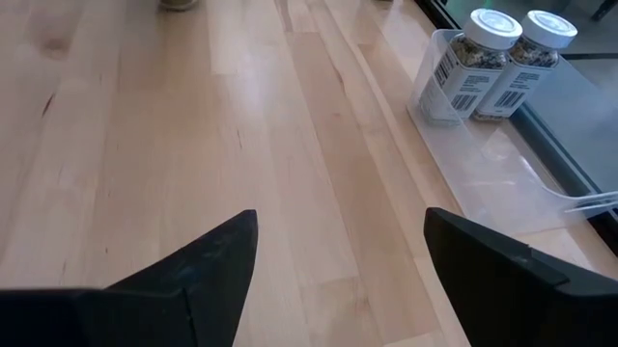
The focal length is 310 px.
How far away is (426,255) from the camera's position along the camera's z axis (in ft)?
0.827

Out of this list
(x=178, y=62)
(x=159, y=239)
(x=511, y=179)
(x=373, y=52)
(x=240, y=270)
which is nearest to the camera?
(x=240, y=270)

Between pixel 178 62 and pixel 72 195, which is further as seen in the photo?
pixel 178 62

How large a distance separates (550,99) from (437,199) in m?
0.176

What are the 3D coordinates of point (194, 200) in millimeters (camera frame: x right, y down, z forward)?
(-90, 20, 248)

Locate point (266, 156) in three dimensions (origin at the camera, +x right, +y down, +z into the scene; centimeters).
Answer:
(-3.8, -1.7, 28.4)

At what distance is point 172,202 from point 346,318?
155 millimetres

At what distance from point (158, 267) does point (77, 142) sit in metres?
0.258

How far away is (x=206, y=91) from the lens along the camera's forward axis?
319 millimetres

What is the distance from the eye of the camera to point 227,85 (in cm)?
32.9

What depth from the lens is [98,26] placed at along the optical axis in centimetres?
35.3

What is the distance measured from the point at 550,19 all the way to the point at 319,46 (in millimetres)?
237

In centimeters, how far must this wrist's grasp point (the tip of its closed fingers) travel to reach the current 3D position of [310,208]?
15.2

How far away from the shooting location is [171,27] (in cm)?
37.3

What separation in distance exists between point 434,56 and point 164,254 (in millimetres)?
297

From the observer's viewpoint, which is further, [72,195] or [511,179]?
[511,179]

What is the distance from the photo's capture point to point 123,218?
0.757ft

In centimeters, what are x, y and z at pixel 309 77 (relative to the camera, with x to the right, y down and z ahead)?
(0.2, -11.1, 35.8)

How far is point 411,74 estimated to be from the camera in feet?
1.286

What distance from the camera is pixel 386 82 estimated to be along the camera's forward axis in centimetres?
37.5

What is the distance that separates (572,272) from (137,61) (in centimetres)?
38.2

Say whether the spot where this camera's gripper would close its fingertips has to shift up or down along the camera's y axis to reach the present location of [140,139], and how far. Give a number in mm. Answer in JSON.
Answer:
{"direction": "up", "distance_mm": 50}

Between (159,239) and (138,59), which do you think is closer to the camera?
(159,239)

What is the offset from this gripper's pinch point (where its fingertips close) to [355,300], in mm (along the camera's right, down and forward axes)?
(23, 71, 115)

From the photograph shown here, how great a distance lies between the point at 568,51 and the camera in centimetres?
234.0

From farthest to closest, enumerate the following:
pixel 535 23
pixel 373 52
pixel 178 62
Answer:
1. pixel 373 52
2. pixel 178 62
3. pixel 535 23

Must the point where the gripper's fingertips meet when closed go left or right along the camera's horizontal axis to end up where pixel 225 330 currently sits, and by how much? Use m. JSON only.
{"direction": "left", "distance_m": 0.031}
